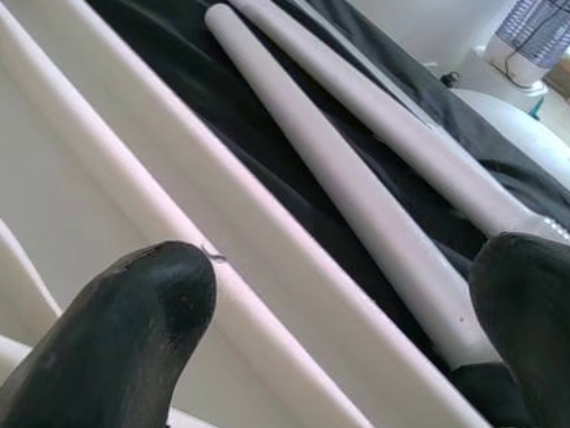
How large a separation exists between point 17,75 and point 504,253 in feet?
0.938

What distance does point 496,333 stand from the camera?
0.300 ft

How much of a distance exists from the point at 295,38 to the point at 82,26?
0.203 meters

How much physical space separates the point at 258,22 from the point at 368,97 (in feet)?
0.436

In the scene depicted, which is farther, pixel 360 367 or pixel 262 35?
pixel 262 35

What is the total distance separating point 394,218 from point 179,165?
131 mm

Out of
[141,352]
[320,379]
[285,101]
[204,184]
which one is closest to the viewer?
[141,352]

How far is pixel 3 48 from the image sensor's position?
0.982 ft

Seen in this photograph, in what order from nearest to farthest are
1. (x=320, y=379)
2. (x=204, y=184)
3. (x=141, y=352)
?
(x=141, y=352)
(x=320, y=379)
(x=204, y=184)

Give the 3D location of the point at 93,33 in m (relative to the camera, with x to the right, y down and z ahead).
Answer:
(-0.114, -0.107, 0.322)

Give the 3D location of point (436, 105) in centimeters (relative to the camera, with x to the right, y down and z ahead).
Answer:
(18.3, -13.1, 64.0)

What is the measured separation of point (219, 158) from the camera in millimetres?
283

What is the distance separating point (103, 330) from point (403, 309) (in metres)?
0.271

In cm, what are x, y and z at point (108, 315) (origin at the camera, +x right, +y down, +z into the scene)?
(-2.2, 1.3, 6.8)

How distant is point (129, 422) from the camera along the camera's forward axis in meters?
0.065

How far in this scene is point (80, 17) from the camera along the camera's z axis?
0.328 meters

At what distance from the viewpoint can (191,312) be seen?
8.9 centimetres

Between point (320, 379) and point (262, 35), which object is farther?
point (262, 35)

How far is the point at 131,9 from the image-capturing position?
44.6 cm

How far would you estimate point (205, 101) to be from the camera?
0.398m

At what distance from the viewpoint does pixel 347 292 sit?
24.8 cm

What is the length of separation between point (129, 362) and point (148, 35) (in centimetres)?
41.0

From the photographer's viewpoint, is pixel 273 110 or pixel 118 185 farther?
pixel 273 110
